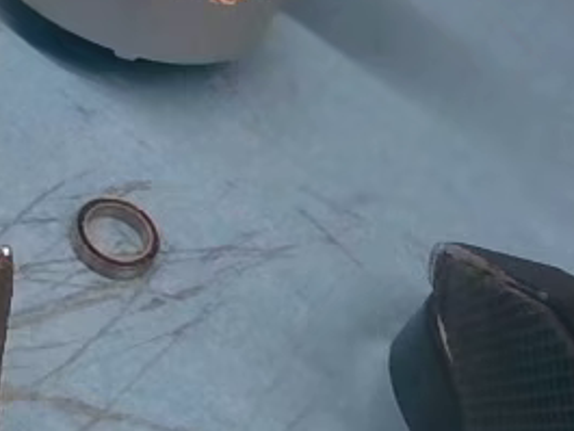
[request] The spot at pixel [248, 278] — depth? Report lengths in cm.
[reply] 20.1 centimeters
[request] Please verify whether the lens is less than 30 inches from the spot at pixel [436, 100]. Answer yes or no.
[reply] yes
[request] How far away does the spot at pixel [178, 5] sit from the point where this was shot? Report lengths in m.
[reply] 0.206 meters
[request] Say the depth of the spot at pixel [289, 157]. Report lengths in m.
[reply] 0.237 meters
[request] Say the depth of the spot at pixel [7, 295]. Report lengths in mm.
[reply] 103 millimeters
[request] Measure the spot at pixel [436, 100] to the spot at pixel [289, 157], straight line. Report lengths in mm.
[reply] 75 millimeters
